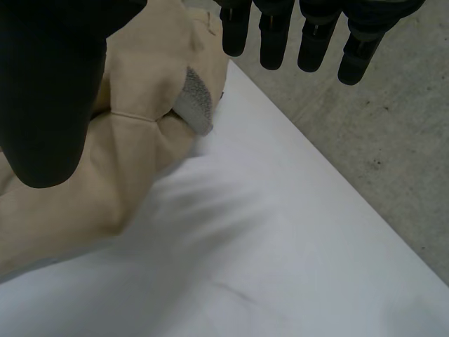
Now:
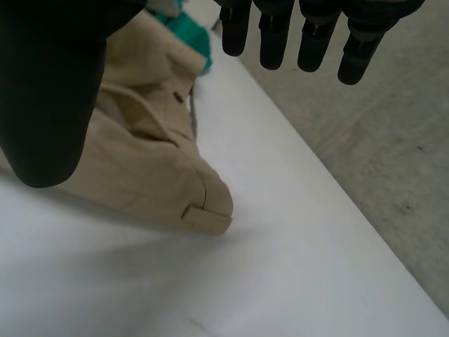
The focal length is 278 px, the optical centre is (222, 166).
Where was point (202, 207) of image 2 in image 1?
moved
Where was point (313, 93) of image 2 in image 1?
[285, 64]
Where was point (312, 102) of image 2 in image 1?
[285, 73]
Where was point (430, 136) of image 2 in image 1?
[394, 96]
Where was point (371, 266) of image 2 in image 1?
[353, 218]
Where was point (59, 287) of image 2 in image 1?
[109, 273]
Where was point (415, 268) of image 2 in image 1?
[388, 215]
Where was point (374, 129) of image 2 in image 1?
[345, 94]
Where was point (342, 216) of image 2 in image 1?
[324, 178]
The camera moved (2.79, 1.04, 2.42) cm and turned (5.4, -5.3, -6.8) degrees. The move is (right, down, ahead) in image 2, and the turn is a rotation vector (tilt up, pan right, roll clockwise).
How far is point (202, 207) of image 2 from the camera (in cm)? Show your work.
Match in image 1: it moved, so can't triangulate
Estimated depth ≈ 23.9 cm
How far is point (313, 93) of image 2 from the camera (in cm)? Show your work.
Match in image 1: (285, 64)
Lens distortion: small
With the camera's turn undone = (285, 64) rotated by (-5.4, 5.3, 6.8) degrees = (321, 100)
Shift in x = 321 - 313 = 8 px, too small to triangulate
Estimated depth ≈ 69.4 cm
